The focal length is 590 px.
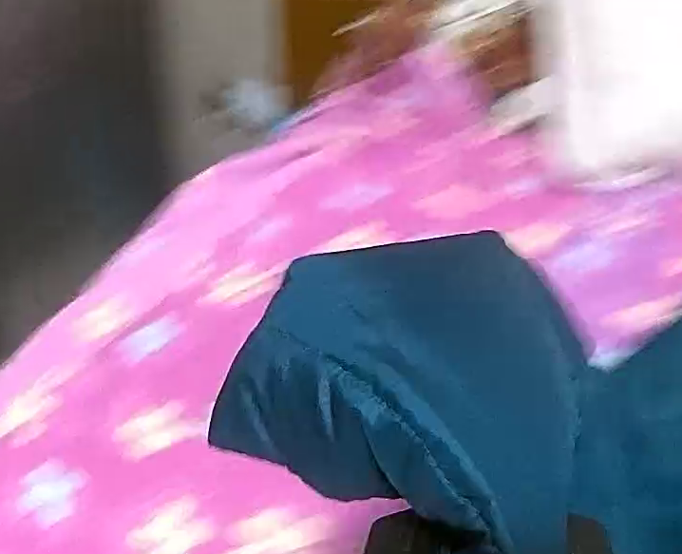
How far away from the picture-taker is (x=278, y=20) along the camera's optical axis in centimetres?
128.5

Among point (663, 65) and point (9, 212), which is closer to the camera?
point (663, 65)

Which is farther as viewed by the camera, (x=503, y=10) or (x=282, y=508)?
(x=503, y=10)

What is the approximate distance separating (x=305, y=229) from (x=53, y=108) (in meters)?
0.766

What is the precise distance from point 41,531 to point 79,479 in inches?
1.66

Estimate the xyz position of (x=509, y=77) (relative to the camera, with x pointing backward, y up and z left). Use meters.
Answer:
(-0.772, 0.287, -0.225)

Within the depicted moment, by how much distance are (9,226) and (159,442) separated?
2.677 feet

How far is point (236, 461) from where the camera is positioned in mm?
326

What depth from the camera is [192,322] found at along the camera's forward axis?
16.98 inches

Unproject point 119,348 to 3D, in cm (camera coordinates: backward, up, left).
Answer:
(-41.3, -4.8, 16.7)

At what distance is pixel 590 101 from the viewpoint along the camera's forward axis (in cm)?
64.0

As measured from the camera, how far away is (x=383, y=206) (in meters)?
0.537

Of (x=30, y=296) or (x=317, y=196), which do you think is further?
(x=30, y=296)

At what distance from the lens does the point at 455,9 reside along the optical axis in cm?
83.7

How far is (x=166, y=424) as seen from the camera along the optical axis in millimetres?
351

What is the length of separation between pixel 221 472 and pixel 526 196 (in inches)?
16.51

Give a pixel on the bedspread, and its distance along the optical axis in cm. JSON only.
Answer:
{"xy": [109, 430], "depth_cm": 34.8}

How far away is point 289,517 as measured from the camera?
29.4 centimetres
